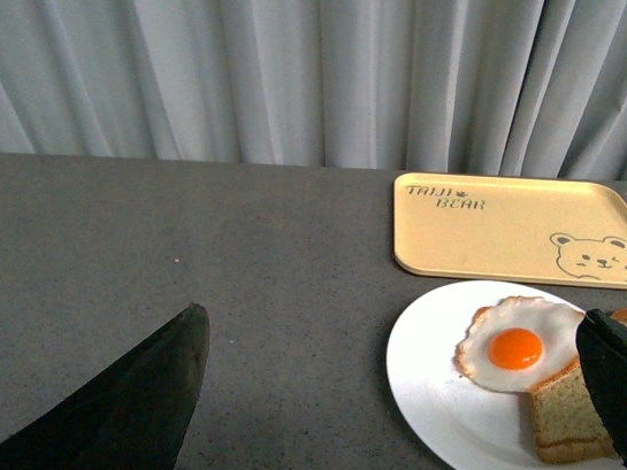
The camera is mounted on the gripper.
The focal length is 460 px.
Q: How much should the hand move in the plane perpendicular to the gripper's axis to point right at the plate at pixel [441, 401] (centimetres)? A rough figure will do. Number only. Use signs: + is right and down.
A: [+6, +22]
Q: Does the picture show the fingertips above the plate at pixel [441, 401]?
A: yes
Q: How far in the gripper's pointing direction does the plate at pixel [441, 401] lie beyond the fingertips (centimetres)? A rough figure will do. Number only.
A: 16
